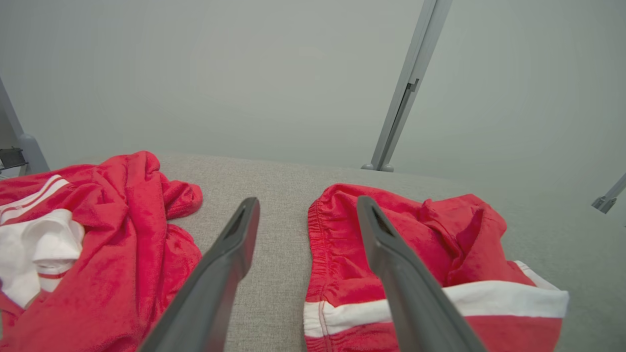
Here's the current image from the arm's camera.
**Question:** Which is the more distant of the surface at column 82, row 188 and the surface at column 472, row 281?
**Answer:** the surface at column 82, row 188

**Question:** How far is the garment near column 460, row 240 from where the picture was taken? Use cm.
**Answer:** 24 cm

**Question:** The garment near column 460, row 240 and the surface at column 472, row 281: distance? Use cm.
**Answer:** 6 cm

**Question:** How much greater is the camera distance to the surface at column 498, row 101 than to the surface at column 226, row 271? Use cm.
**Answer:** 63 cm

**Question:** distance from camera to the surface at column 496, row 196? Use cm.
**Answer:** 46 cm

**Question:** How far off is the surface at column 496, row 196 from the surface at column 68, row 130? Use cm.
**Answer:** 99 cm

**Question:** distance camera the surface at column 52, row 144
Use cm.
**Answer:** 61 cm

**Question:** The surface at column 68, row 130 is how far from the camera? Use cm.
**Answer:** 60 cm

